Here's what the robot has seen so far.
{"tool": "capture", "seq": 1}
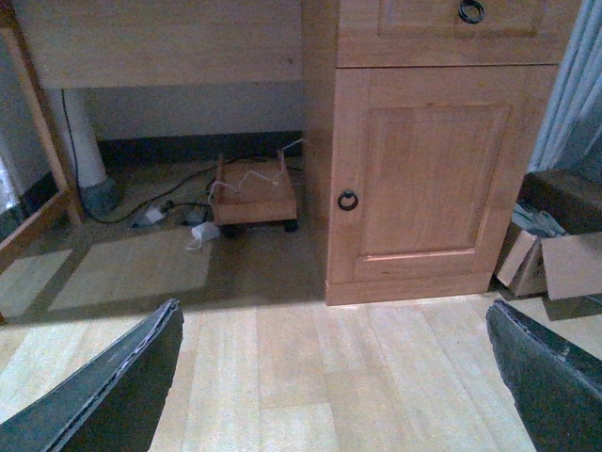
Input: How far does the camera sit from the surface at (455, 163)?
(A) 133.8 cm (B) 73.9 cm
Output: B
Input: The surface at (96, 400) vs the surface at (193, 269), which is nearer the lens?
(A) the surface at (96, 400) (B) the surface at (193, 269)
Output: A
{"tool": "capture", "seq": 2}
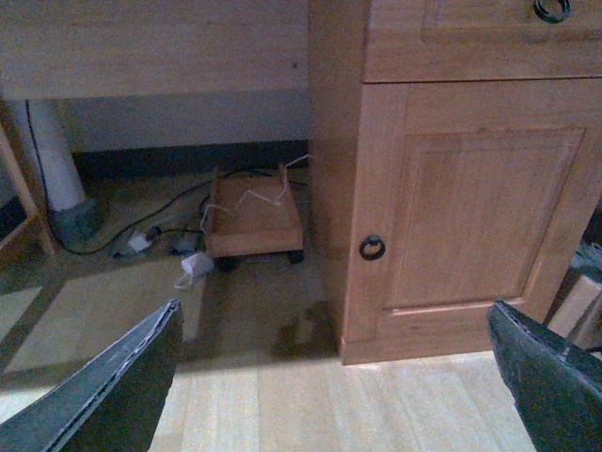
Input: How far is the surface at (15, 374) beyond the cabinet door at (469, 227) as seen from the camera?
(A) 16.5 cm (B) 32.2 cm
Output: A
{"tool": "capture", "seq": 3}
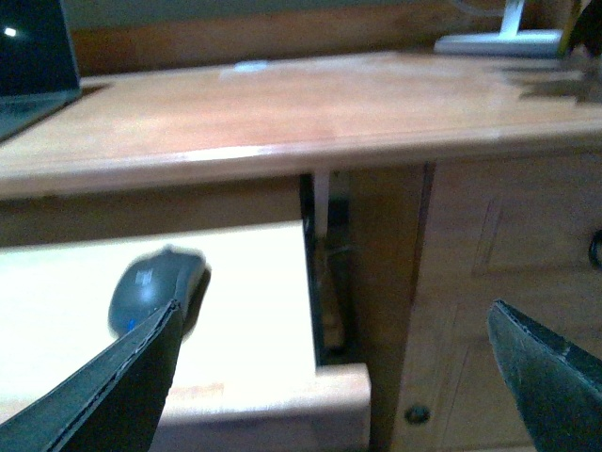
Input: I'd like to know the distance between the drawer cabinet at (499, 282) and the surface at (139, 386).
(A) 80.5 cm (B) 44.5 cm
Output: B
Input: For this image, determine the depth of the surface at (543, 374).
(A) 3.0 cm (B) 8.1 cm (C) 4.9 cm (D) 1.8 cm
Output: B
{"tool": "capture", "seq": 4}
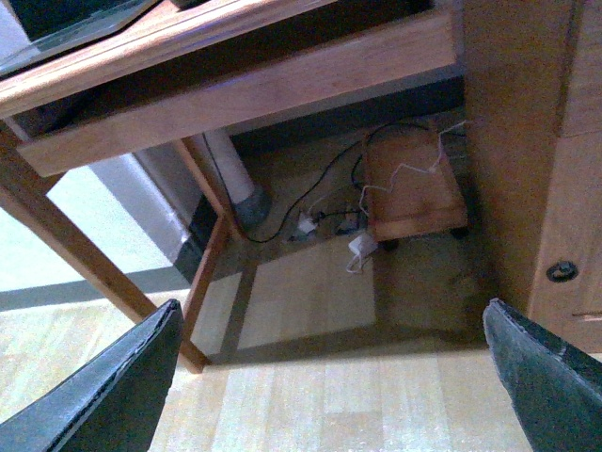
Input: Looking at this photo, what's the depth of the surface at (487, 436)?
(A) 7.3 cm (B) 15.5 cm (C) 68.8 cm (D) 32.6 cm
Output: C
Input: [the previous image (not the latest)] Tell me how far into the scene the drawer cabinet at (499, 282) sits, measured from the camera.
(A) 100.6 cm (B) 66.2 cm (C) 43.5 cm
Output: C
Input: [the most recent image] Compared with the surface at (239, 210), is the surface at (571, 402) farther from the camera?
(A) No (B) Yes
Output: A
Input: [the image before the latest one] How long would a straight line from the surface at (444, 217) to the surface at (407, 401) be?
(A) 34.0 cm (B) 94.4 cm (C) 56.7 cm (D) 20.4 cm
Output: A
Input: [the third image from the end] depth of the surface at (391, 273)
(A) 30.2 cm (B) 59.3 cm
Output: B
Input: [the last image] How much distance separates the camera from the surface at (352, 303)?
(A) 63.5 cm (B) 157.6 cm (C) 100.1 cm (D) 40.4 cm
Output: C
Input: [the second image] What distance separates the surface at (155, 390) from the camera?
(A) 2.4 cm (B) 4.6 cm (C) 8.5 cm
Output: C
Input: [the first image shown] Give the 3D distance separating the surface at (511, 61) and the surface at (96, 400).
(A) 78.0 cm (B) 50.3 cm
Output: A
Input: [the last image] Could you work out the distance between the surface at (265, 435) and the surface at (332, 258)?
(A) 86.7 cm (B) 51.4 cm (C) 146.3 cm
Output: B
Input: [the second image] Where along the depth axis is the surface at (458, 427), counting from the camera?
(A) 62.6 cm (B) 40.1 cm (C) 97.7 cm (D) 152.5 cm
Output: A
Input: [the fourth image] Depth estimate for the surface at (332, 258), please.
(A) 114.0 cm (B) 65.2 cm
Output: A
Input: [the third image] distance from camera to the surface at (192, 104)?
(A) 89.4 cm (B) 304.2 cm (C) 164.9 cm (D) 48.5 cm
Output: D
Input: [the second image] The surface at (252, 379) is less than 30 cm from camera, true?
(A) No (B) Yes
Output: A
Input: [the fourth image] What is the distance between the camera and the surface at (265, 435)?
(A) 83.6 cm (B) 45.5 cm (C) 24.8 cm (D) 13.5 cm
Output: A
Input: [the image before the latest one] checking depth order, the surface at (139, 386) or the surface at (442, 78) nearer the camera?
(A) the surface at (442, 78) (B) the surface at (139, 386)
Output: B
